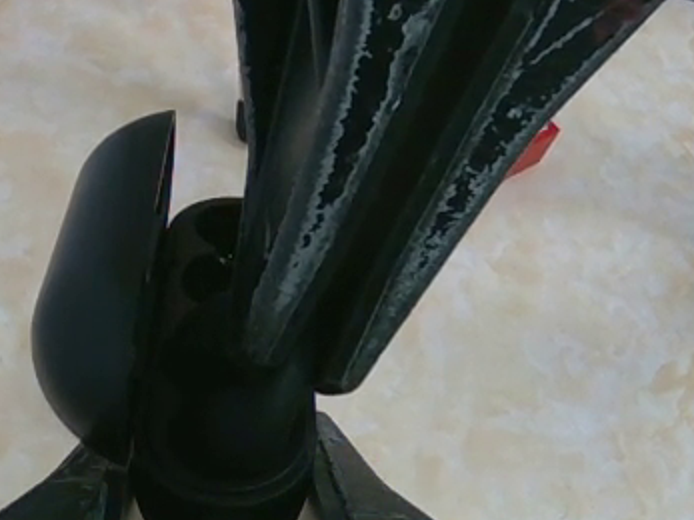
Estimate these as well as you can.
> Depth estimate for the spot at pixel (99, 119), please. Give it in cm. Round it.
53 cm
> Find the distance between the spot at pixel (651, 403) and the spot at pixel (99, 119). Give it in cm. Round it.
37 cm
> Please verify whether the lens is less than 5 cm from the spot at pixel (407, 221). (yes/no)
No
